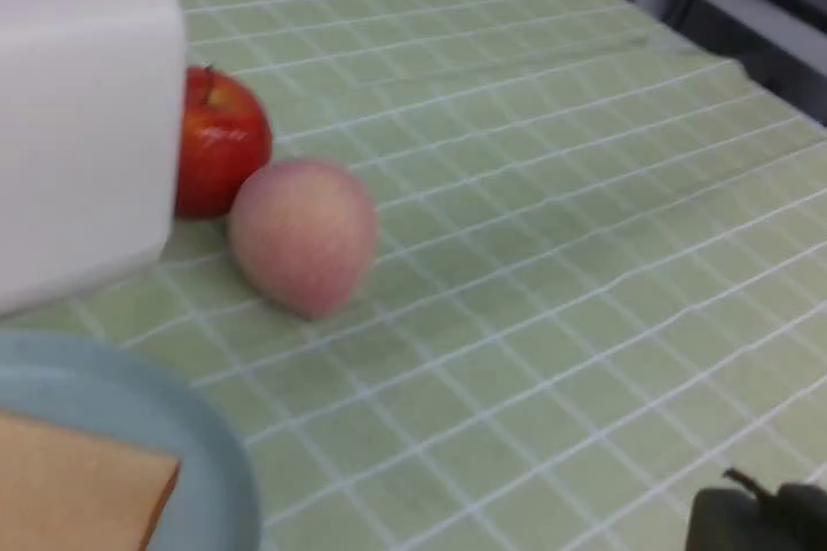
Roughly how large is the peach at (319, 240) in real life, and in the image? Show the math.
Real size ≈ 7.5 cm
Endpoints: (239, 193), (369, 270)
Size in pixels = √((369 − 239)² + (270 − 193)²) = 151 px
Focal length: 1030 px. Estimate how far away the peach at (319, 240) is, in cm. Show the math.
Distance from the camera = focal length × real size / size in pixels = 1030 × 7.5 / 151 = 51.2 cm
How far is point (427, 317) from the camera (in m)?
0.568
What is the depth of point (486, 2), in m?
0.919
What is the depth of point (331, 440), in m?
0.480
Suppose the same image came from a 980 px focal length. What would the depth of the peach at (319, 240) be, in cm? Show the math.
Distance from the camera = focal length × real size / size in pixels = 980 × 7.5 / 151 = 48.7 cm
